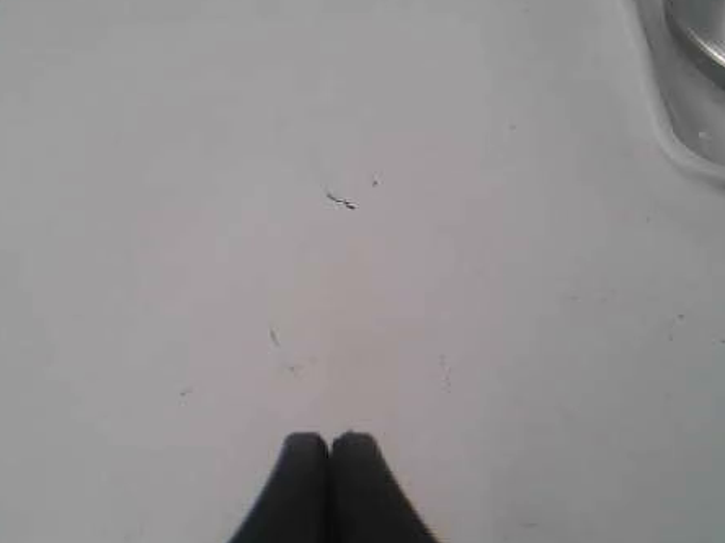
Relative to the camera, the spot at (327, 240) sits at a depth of 29.8 cm.
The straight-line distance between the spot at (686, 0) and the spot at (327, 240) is 18.7 cm.
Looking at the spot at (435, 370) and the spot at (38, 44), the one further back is the spot at (38, 44).
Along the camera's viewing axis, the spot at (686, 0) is 34.9 cm out.
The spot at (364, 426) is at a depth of 24.3 cm.
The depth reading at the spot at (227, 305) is 27.8 cm.
